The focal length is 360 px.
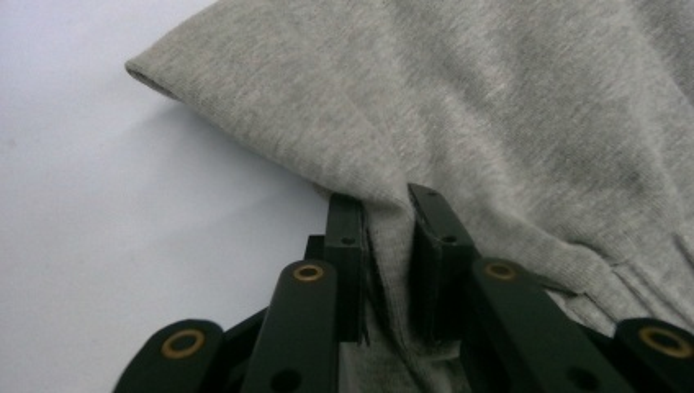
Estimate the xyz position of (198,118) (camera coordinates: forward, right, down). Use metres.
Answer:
(0.118, -0.049, -0.026)

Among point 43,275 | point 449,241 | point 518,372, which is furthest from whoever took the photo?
point 43,275

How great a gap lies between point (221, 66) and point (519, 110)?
0.08 metres

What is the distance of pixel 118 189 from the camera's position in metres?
0.11

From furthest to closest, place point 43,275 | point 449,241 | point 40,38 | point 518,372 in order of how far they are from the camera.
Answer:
point 40,38 > point 43,275 > point 449,241 > point 518,372

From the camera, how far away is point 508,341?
5.3 centimetres

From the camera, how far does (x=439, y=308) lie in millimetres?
73

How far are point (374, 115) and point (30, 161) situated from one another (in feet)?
0.34

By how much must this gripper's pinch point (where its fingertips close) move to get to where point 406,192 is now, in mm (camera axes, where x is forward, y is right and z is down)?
(-30, 3, -7)

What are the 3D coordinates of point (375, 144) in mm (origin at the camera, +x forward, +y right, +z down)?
(85, 7, -12)

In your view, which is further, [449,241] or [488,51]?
[488,51]

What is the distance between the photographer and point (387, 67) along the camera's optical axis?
98 millimetres

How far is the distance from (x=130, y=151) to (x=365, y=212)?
81mm

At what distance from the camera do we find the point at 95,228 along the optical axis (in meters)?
0.10

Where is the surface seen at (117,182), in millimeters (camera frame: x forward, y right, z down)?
(108, -70, -4)

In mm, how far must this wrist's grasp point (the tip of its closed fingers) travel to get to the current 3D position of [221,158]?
54

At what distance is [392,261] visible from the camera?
0.259 feet

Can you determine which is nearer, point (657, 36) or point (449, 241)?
point (449, 241)

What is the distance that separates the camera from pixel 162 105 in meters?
0.12

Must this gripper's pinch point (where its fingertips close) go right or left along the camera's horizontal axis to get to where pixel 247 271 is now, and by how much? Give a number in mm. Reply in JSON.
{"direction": "left", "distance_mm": 39}

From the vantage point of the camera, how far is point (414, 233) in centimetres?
7.9

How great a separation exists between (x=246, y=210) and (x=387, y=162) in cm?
5.0

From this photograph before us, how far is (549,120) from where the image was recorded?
9.0cm

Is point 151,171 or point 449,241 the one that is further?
point 151,171

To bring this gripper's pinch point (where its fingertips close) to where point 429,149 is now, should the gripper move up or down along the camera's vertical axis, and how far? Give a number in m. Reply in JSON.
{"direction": "up", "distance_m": 0.018}

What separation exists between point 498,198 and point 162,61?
8.7 cm

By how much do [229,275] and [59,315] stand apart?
0.04 meters
